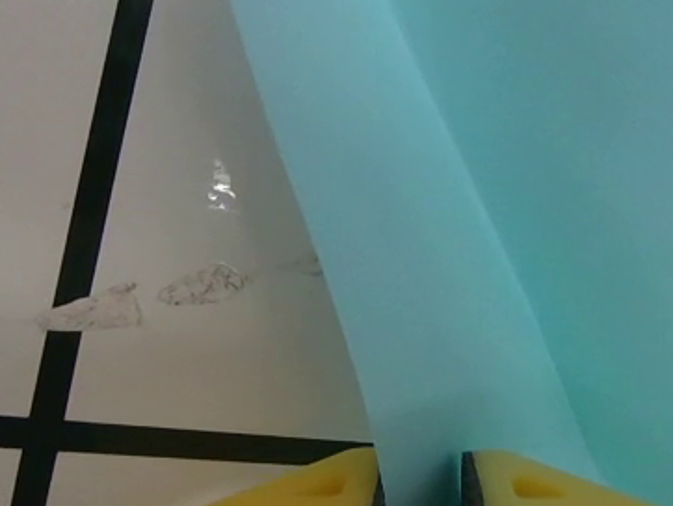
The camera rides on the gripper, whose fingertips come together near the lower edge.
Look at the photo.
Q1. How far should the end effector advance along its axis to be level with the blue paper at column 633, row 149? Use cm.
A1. 3.3

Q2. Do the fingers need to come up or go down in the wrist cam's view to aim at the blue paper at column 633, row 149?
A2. up

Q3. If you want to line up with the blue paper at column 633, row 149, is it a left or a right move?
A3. right

